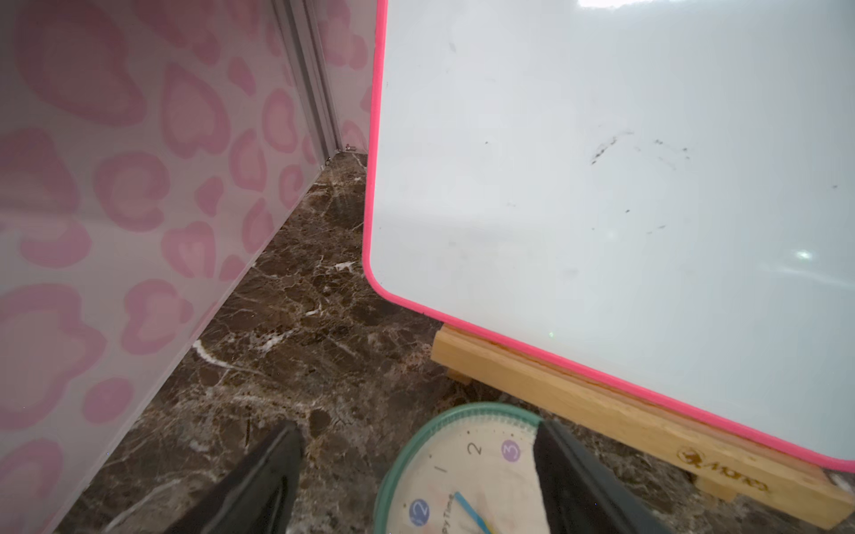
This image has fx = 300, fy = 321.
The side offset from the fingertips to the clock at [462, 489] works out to 2.3 cm to the right.
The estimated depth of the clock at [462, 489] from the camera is 15.6 cm.
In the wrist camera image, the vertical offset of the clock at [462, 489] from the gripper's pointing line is 8.0 cm down.
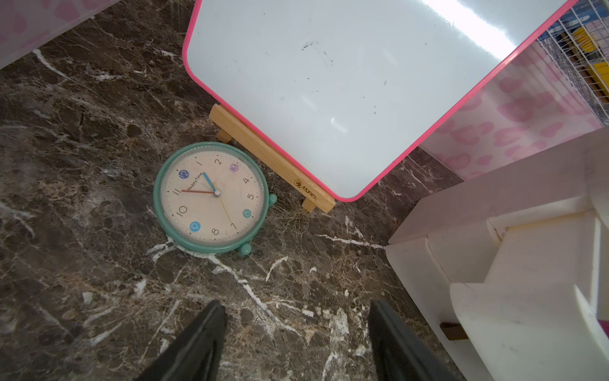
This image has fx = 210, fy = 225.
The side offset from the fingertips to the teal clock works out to 9.8 cm to the left.
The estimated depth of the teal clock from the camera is 24.4 cm.
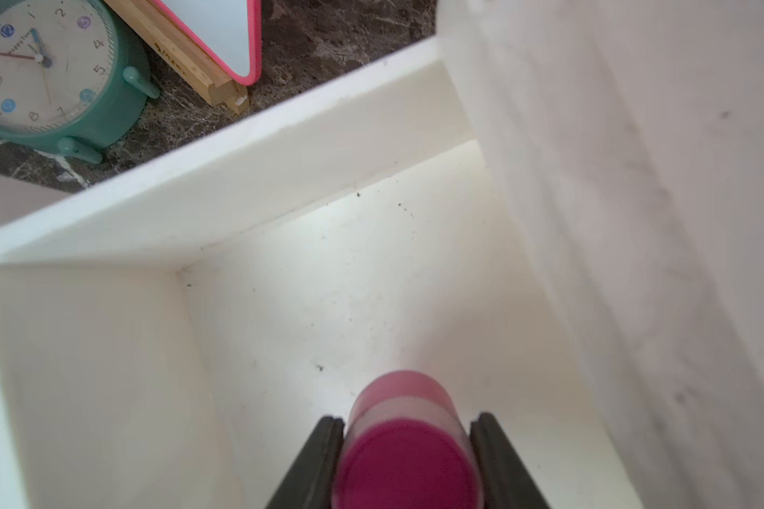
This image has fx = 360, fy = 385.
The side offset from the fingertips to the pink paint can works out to 0.1 cm to the right.
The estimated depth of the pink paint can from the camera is 7.2 cm.
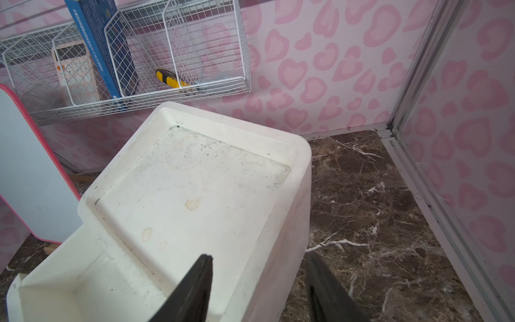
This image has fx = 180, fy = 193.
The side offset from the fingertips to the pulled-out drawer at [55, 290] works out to 29.1 cm to the left.
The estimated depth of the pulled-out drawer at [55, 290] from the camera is 26.0 cm.
